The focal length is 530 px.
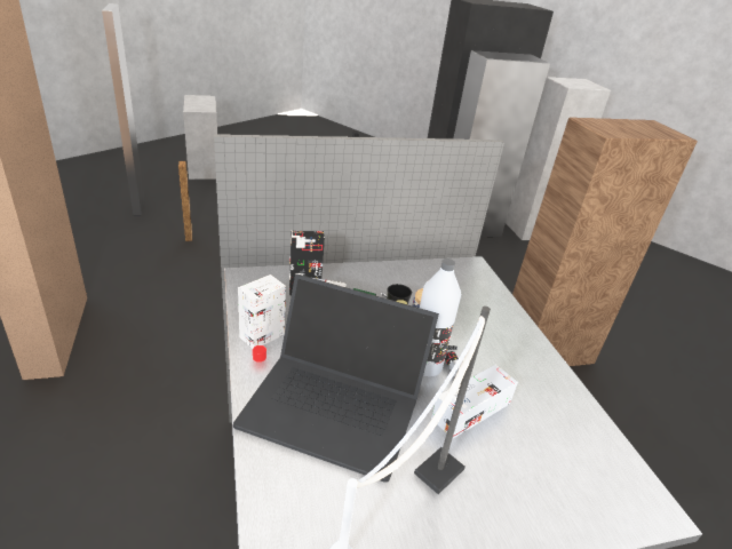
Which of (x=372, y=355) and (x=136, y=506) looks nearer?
(x=372, y=355)

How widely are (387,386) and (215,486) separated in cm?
97.0

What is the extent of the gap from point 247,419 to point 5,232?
1.277 metres

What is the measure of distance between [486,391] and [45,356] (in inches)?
71.64

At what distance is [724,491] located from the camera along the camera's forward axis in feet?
6.764

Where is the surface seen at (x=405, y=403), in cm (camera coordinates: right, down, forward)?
(9.1, 29.7, 121.3)

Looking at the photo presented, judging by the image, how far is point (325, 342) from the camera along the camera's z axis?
125.9 cm

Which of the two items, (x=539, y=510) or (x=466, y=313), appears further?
(x=466, y=313)

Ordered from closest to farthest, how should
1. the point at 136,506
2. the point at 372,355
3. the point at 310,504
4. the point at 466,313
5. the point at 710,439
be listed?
the point at 310,504 → the point at 372,355 → the point at 466,313 → the point at 136,506 → the point at 710,439

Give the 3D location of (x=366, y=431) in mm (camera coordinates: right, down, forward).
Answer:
(1, 339, 1132)

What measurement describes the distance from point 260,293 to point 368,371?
1.047ft

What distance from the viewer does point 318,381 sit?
4.072 feet

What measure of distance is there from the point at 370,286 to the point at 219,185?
53.7 cm

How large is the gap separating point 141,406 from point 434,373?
4.474ft

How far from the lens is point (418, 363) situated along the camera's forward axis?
1.207 m

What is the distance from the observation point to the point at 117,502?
1.761 m

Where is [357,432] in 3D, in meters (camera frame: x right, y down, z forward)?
(-0.018, 0.340, 1.127)

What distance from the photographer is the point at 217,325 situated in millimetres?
2567

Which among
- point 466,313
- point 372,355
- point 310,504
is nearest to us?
point 310,504

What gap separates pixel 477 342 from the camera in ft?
2.876

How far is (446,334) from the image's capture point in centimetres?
124.6

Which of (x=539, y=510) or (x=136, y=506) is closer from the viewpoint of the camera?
(x=539, y=510)

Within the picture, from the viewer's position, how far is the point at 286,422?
1130mm
